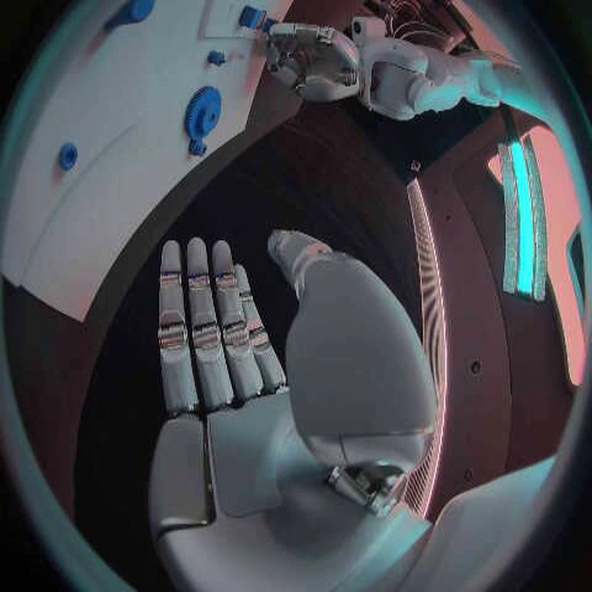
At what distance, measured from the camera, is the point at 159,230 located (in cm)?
21.5

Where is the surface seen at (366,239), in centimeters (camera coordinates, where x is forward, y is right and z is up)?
(107.0, 52.9, 31.3)

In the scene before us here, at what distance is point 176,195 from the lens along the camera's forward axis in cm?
21.7

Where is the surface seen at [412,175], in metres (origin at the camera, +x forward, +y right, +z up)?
(1.918, 1.880, 1.490)

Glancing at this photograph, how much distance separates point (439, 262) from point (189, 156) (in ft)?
6.190

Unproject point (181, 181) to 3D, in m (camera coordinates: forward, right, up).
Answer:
(0.209, -0.174, 0.146)

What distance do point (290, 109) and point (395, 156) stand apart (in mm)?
2454

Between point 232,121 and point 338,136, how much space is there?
66.87 inches

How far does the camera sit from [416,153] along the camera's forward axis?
66.65 inches

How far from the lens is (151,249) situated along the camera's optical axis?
0.704 ft

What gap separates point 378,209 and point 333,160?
513 mm

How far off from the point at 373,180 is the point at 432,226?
2.672ft

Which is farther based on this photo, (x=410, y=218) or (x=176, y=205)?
(x=410, y=218)

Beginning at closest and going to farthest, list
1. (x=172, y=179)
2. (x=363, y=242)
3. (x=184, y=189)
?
(x=172, y=179), (x=184, y=189), (x=363, y=242)

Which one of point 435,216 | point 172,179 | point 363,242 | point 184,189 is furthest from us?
point 435,216

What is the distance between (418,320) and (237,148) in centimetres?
153.8

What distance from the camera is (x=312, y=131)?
1.180 meters

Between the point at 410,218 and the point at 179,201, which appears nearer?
the point at 179,201

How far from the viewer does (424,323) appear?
1.136 metres

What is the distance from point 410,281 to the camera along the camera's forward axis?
123.0cm

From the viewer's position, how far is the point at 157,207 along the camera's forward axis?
18.4 cm

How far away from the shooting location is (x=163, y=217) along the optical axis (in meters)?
0.210

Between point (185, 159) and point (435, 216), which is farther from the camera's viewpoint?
point (435, 216)
